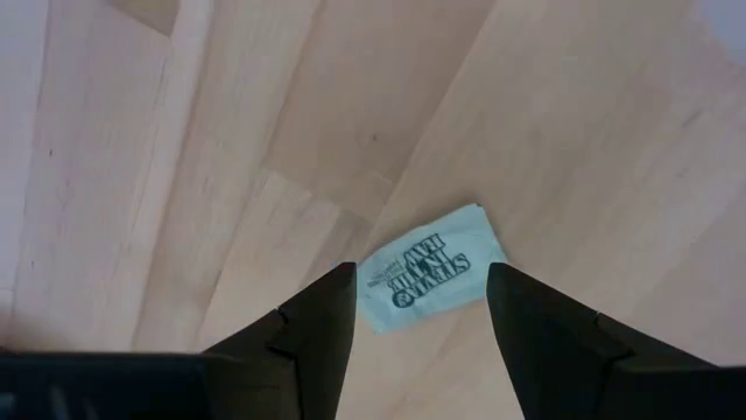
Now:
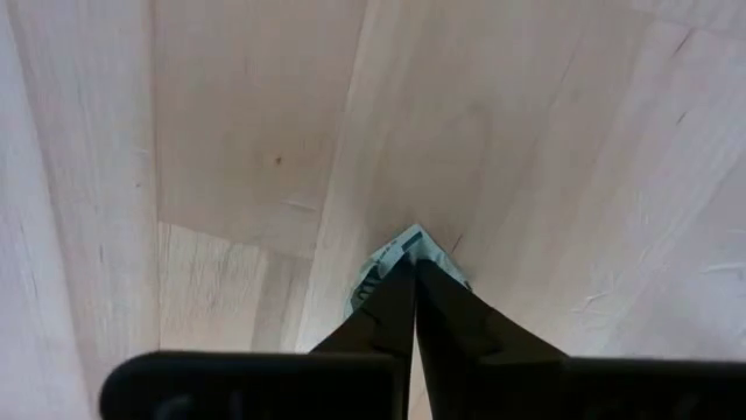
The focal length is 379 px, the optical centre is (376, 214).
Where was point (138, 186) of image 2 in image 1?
[257, 134]
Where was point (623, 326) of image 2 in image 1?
hidden
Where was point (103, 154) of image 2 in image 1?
[240, 104]
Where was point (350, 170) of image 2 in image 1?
[425, 158]
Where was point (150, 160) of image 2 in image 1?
[275, 116]
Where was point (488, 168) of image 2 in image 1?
[530, 178]
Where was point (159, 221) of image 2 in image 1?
[262, 165]
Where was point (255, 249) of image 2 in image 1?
[332, 205]
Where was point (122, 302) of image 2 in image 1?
[205, 228]
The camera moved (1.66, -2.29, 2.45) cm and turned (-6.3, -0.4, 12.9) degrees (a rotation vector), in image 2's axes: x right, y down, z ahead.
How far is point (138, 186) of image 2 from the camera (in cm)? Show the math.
Same point in image 1: (257, 134)
Lens distortion: small
Without the rotation = (257, 134) rotated by (6.3, 0.4, -12.9) degrees = (237, 119)
Disparity in x = 237 - 138 = 99 px
Pixels from centre = 237 - 376 = -139 px
Depth = (focal length × move right - pixels from centre × move ahead) / disparity = (379 × 1.66 - (-139) × 2.45) / 99 = (629.14 - (-340.55)) / 99 = 969.69 / 99 = 9.8 cm
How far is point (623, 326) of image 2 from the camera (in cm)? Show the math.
Same point in image 1: hidden, so can't triangulate
Estimated depth ≈ 10.3 cm
